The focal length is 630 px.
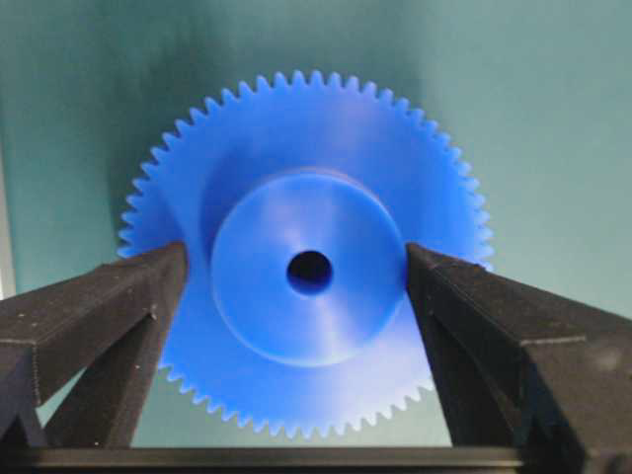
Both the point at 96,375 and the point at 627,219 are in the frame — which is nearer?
the point at 96,375

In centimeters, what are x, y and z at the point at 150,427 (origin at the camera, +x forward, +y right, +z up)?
(19.1, -4.7, -5.9)

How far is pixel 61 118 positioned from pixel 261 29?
0.199 feet

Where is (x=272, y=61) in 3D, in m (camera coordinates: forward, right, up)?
(0.177, -0.009, 0.048)

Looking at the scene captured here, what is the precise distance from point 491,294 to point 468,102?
0.261 feet

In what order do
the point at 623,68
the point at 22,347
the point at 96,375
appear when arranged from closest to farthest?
the point at 22,347 < the point at 96,375 < the point at 623,68

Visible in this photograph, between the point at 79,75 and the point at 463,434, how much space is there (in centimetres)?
13.5

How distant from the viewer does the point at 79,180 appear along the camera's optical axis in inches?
6.90

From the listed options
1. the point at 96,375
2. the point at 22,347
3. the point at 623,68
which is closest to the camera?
the point at 22,347

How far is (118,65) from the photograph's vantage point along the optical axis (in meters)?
0.174

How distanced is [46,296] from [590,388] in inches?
3.69

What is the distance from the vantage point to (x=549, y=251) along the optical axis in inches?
7.23

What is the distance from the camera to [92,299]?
0.383 ft

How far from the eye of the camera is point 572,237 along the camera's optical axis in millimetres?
184

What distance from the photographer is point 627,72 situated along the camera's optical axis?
179 millimetres

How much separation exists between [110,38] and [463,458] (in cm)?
14.5

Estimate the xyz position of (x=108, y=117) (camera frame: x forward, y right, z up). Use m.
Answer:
(0.175, -0.055, 0.032)

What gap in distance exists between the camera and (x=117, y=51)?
174 mm

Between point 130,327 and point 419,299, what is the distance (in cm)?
6.8

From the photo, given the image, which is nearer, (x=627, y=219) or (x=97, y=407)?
(x=97, y=407)

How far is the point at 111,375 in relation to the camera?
13.1cm

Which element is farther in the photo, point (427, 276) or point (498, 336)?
point (427, 276)

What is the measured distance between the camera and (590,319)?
10.5 centimetres
